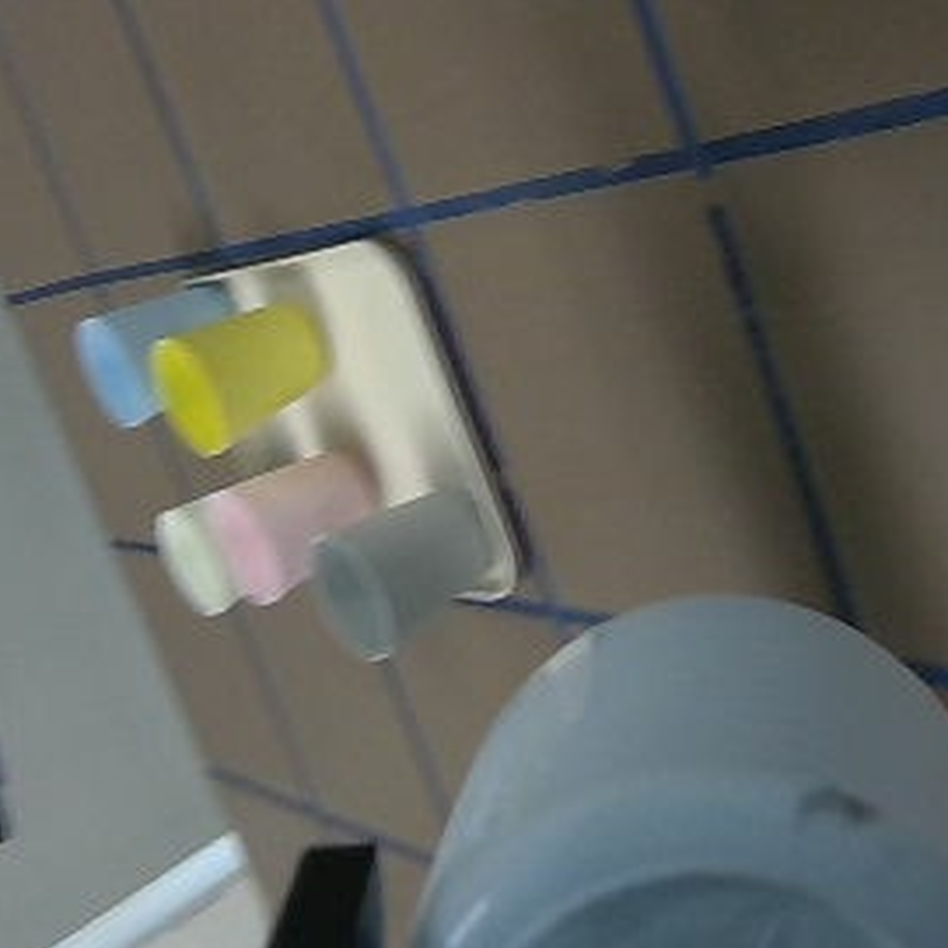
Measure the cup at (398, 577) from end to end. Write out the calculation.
True size ~ 10.5 cm
Endpoints: (324, 612), (486, 538)
Size in the image = sqrt((486 - 324)**2 + (612 - 538)**2) = 178 px
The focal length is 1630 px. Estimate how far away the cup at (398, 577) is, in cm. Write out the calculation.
Distance from the camera = focal length * true size / size in the image = 1630 * 10.5 / 178 = 96.2 cm
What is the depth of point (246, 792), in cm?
147.2
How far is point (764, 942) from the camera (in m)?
0.144
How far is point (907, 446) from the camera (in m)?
0.645
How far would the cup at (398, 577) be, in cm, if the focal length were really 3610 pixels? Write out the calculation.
Distance from the camera = focal length * true size / size in the image = 3610 * 10.5 / 178 = 212.9 cm
